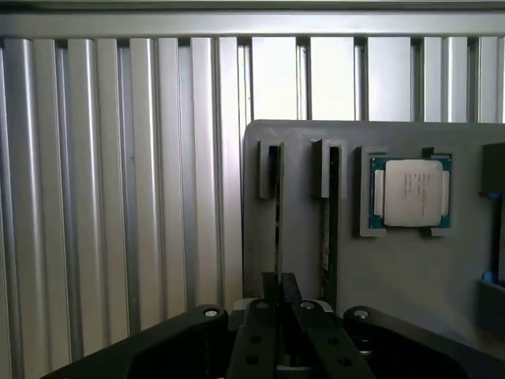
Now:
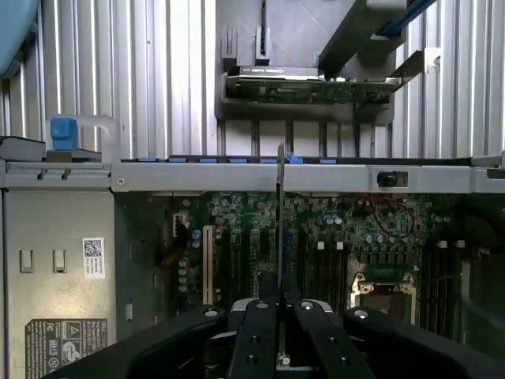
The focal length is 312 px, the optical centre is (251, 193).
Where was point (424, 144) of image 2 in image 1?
out of view
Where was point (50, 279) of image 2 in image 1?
out of view
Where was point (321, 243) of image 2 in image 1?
out of view
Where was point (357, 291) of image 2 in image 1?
out of view
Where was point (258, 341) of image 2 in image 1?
on the gripper
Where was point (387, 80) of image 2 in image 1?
out of view
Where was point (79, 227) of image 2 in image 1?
out of view
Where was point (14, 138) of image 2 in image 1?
out of view
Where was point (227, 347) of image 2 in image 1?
on the gripper
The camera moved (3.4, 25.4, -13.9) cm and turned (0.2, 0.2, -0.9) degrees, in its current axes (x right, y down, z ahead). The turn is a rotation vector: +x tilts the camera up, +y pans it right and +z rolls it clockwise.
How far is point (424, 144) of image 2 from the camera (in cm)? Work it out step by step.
In image 1: out of view, so can't triangulate
Depth ≈ 37.0 cm
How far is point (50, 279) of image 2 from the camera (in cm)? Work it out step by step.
In image 1: out of view, so can't triangulate
Depth ≈ 19.1 cm
